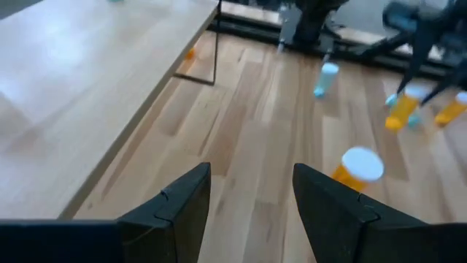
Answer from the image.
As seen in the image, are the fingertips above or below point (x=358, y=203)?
above
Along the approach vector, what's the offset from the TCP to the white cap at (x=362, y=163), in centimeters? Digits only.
15.4
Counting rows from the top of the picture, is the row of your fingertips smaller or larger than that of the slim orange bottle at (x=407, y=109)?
larger
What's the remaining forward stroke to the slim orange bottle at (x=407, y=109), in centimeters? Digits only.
28.8
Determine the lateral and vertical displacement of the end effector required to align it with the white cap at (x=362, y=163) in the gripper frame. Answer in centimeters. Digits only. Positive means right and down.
14.0, 7.3
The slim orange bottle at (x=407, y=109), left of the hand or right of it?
right
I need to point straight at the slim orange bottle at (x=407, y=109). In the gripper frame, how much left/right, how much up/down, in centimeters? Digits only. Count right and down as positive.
27.8, 4.0
